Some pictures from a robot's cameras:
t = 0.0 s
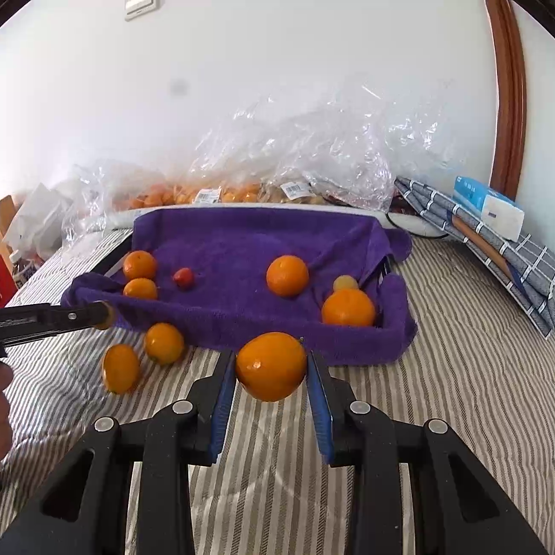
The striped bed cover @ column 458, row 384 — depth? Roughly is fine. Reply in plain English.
The depth of the striped bed cover @ column 458, row 384 is 6 in.
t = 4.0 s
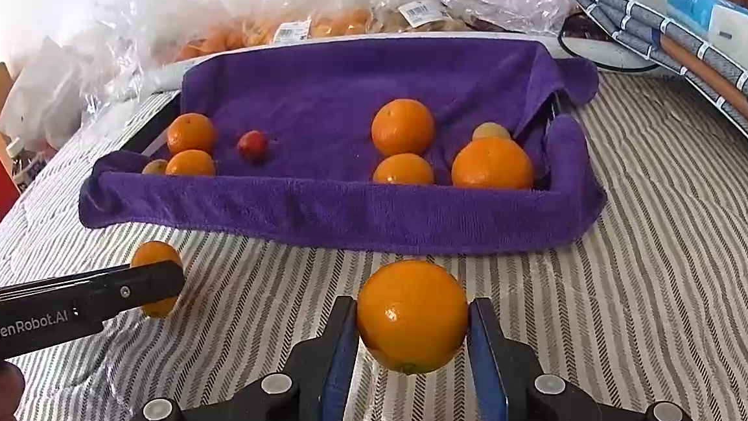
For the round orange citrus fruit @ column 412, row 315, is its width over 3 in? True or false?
false
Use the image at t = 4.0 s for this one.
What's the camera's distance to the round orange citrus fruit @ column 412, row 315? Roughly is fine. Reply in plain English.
The range from the camera to the round orange citrus fruit @ column 412, row 315 is 4 in.
